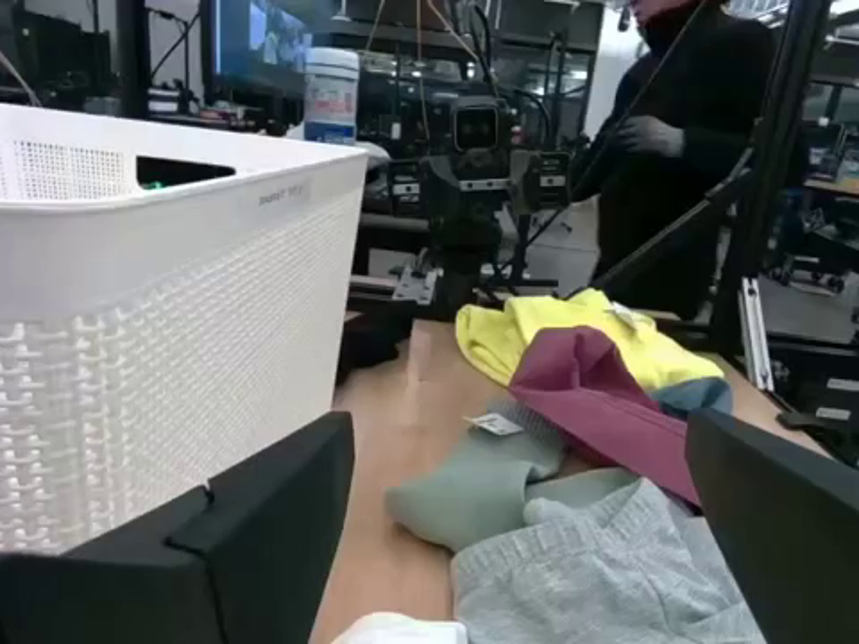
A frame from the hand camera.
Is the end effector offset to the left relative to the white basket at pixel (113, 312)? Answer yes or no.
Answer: No
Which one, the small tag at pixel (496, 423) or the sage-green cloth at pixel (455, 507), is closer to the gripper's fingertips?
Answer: The sage-green cloth
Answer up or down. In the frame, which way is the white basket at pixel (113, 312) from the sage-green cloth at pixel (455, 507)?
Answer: Up
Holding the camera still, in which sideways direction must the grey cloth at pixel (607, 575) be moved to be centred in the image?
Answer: Left
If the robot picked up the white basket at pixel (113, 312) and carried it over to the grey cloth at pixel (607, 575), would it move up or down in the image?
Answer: Down
